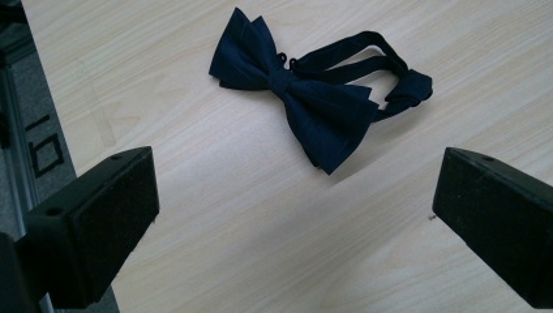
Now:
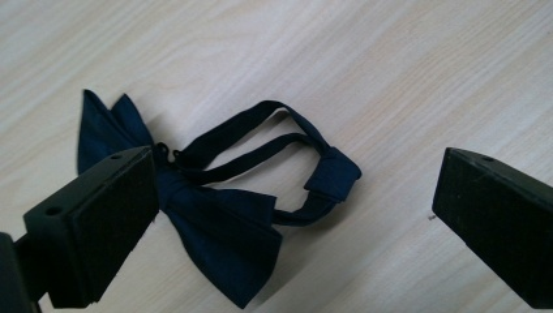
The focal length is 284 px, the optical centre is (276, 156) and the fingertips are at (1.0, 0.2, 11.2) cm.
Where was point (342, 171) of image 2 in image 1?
[421, 81]
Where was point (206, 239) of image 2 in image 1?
[311, 115]
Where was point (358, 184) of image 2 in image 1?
[426, 104]
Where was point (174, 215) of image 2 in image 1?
[289, 97]
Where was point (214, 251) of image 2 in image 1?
[316, 125]
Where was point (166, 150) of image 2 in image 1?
[284, 58]
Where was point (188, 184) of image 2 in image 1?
[302, 78]
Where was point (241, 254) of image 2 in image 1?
[336, 130]
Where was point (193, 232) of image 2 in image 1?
[303, 109]
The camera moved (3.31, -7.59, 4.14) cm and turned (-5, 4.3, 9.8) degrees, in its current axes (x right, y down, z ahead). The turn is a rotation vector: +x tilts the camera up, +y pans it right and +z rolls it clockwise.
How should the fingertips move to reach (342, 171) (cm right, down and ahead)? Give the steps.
In image 1: (421, 81)
Lens distortion: small
Without the rotation = (421, 81) rotated by (5, -4.3, -9.8) degrees = (382, 35)
Shift in y = 35 − 171 = -136 px
Pixels from centre = 35 − 156 = -121 px
Depth = (focal length × move down − pixels from centre × move ahead) ÷ shift = (284 × (-7.59) − (-121) × 4.14) ÷ (-136) = (-2155.56 − (-500.94)) ÷ (-136) = -1654.62 ÷ (-136) = 12.2 cm
Right of the camera = (x − centre x) × depth ÷ focal length = (342 − 276) × 12.2 ÷ 284 = 2.8 cm
Down from the camera = (y − centre y) × depth ÷ focal length = (171 − 156) × 12.2 ÷ 284 = 0.6 cm
Offset = (right, down, depth) − fingertips = (2.8, 0.6, 12.2) − (1.0, 0.2, 11.2) = (1.8, 0.4, 1.0) cm
Between the fingers? maybe
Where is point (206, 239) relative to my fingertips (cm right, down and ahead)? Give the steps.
In image 1: (311, 115)
Lens distortion: small
Without the rotation = (311, 115) rotated by (5, -4.3, -9.8) degrees = (280, 86)
Shift in y = 86 − 239 = -153 px
Pixels from centre = 86 − 156 = -70 px
Depth = (focal length × move down − pixels from centre × move ahead) ÷ shift = (284 × (-7.59) − (-70) × 4.14) ÷ (-153) = (-2155.56 − (-289.8)) ÷ (-153) = -1865.76 ÷ (-153) = 12.2 cm
Right of the camera = (x − centre x) × depth ÷ focal length = (206 − 276) × 12.2 ÷ 284 = -3.0 cm
Down from the camera = (y − centre y) × depth ÷ focal length = (239 − 156) × 12.2 ÷ 284 = 3.6 cm
Offset = (right, down, depth) − fingertips = (-3.0, 3.6, 12.2) − (1.0, 0.2, 11.2) = (-4.0, 3.4, 1.0) cm
Between the fingers? no
